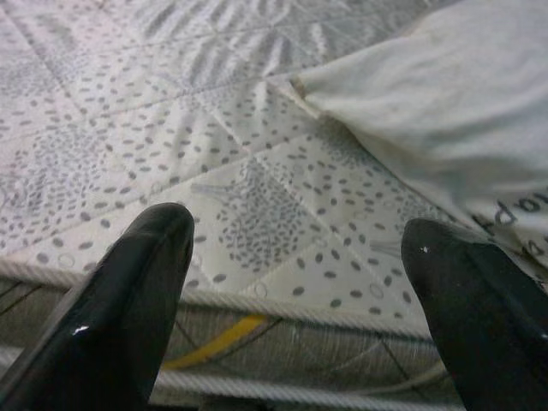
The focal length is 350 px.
Checking: how far is point (74,200) from my camera right now? I need it in inches. Tell me briefly.
Answer: Close to 9.8 in.
Compared with point (437,254), is point (265,194) closer to the camera? Answer yes or no.
Answer: no
depth from camera for point (328,336)
I need it in inches. Tell me briefly.
Answer: That's 9.2 in.
